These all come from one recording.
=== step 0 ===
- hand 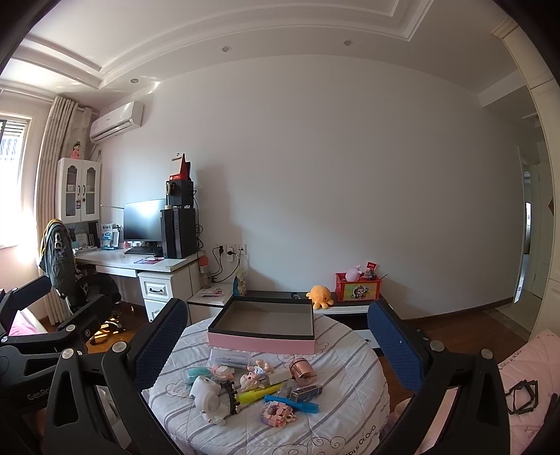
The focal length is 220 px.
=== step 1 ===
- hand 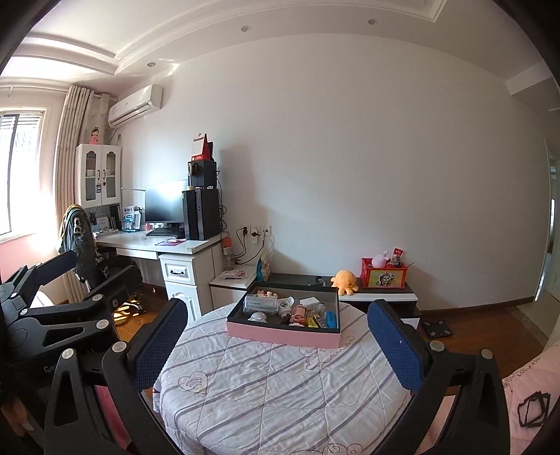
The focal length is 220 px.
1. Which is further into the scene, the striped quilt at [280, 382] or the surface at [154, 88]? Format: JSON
{"answer": "surface at [154, 88]"}
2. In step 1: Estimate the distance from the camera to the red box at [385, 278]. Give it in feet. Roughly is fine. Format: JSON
{"answer_ft": 5}
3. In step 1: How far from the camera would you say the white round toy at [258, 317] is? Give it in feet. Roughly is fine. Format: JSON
{"answer_ft": 2}
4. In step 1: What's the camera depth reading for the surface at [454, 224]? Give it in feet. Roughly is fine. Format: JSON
{"answer_ft": 5}
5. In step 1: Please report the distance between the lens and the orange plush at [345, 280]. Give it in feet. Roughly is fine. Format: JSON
{"answer_ft": 5}
